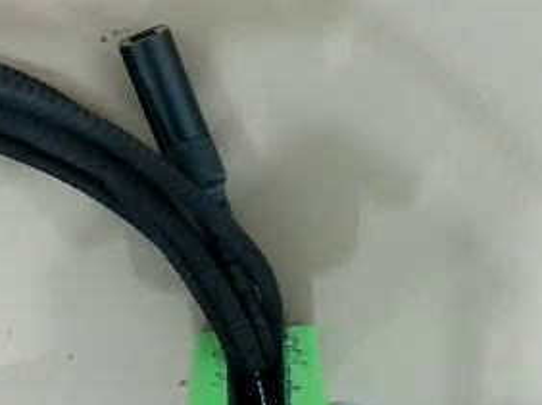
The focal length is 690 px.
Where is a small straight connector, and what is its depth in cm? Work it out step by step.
Position in the image: (148, 52)
Edge pixels: (142, 33), (203, 190)
Span in the image = √((203 - 142)² + (190 - 33)²) = 168 px
Actual span ≈ 3.3 cm
Depth = focal length × actual span / span in the image = 690 × 3.3 / 168 = 13.6 cm
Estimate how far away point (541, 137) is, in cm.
14.9
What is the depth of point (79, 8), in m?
0.131
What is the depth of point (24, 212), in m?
0.144
